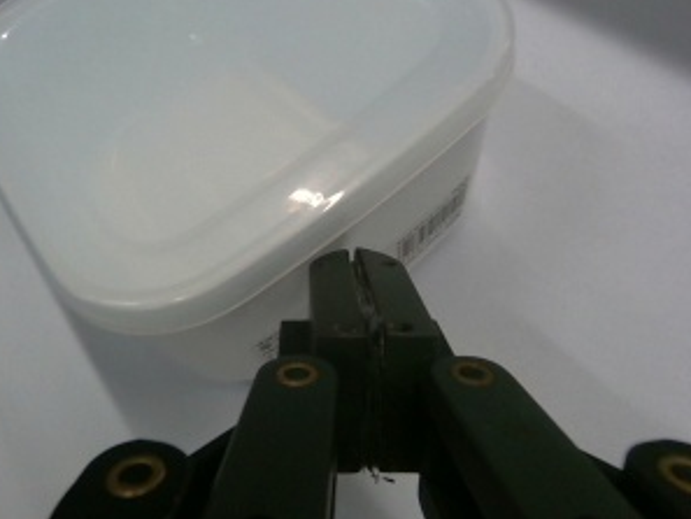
The 3D distance between pixel (378, 173) and pixel (508, 173) comes to 87 millimeters.
Ranking pixel (587, 131) and pixel (378, 173) by depth, the farther comes out as pixel (587, 131).
The range from the camera to pixel (487, 84) is 101 millimeters.
The estimated distance from pixel (487, 84) to pixel (587, 131) is 87 millimeters.
Depth comparison of pixel (508, 173) and pixel (84, 450): the farther is pixel (508, 173).
